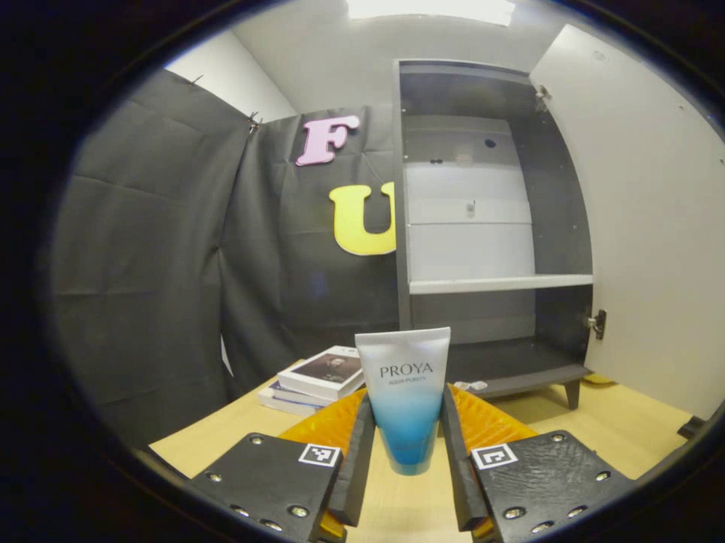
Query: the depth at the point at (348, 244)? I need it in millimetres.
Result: Depth: 917 mm.
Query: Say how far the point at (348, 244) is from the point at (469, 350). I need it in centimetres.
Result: About 60.5 cm apart.
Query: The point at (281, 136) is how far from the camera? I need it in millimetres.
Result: Around 1070 mm.
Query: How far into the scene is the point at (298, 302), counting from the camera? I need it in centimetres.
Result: Close to 95.7 cm.
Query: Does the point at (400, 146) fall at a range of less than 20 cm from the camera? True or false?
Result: False
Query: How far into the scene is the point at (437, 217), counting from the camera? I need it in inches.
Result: 25.6 in or so.
